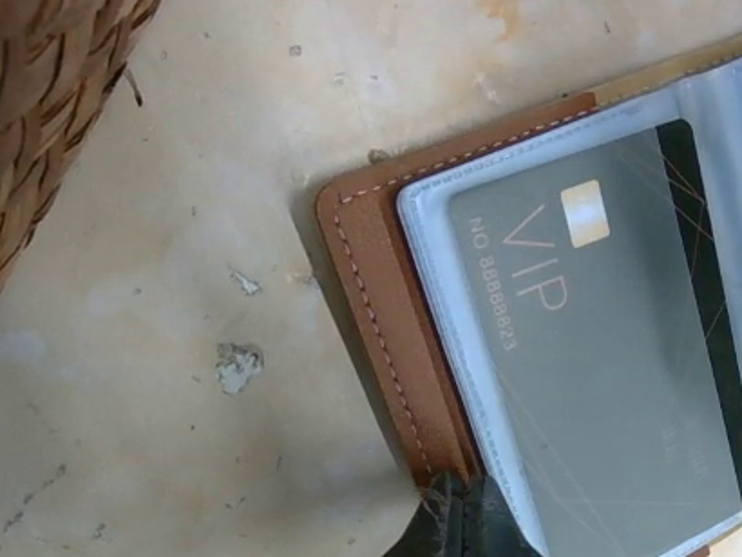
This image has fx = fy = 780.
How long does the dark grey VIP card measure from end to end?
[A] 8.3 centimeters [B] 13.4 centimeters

A

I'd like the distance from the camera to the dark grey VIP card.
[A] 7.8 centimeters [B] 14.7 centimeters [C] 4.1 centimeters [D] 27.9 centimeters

B

